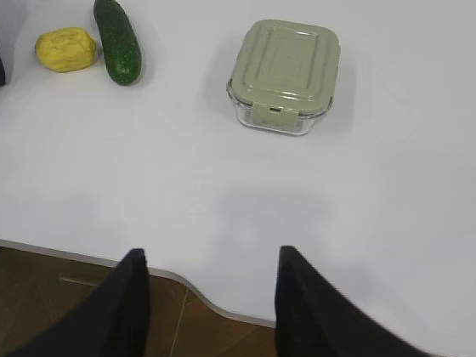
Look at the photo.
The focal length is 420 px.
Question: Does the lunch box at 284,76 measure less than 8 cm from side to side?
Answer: No.

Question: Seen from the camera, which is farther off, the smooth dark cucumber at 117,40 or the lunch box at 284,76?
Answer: The smooth dark cucumber.

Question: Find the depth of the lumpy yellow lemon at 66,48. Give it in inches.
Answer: 19.0 in.

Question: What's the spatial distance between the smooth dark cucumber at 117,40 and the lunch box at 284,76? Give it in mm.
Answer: 204 mm.

